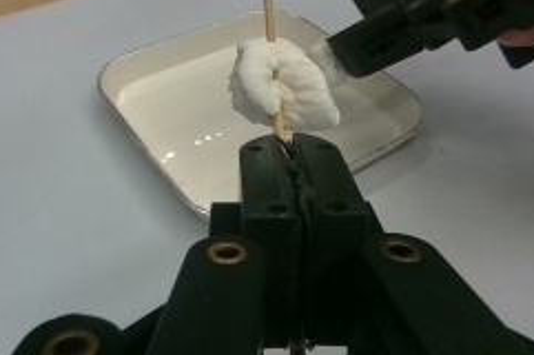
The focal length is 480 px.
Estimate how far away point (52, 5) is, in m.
0.385
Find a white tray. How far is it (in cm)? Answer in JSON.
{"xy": [162, 83], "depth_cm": 31.0}
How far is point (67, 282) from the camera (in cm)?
21.2
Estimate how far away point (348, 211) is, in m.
0.075
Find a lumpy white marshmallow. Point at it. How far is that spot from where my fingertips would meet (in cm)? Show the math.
Where the fingertips would meet: at (280, 192), depth: about 11.4 cm
Lumpy white marshmallow: at (275, 78), depth: about 10.1 cm
Ahead = object depth - fingertip depth = 10.1 - 11.4 = -1.3 cm
Right of the fingertips: about -0.2 cm
Down from the fingertips: about -2.5 cm
Distance = sqrt(ahead^2 + right^2 + down^2) = sqrt((-1.3)^2 + (-0.2)^2 + (-2.5)^2) = 2.8 cm
